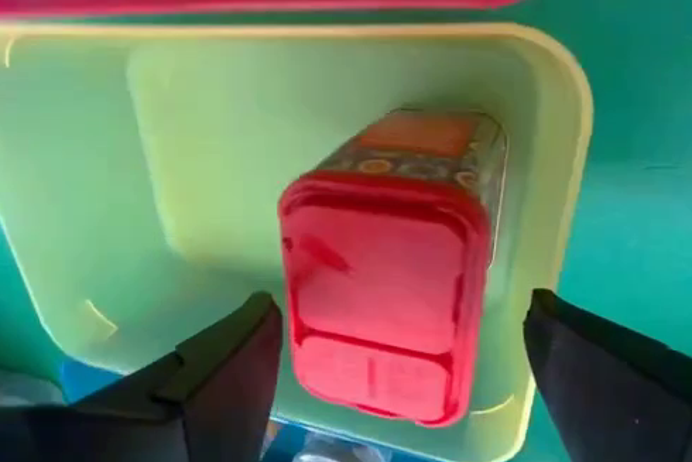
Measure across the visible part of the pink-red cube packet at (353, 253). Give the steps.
Physical size ≈ 4.8 cm
Opposite edges: (281, 242), (486, 274)
Size in pixels = √((486 - 281)² + (274 - 242)²) = 207 px
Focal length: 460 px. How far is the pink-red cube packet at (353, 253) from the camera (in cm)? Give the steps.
Depth = focal length · physical size / size in pixels = 460 · 4.8 / 207 = 10.7 cm
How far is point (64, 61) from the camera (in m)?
0.171
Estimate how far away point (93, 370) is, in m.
0.214
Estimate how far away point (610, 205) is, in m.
0.161
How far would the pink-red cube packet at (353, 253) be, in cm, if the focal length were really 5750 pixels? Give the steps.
Depth = focal length · physical size / size in pixels = 5750 · 4.8 / 207 = 133.3 cm
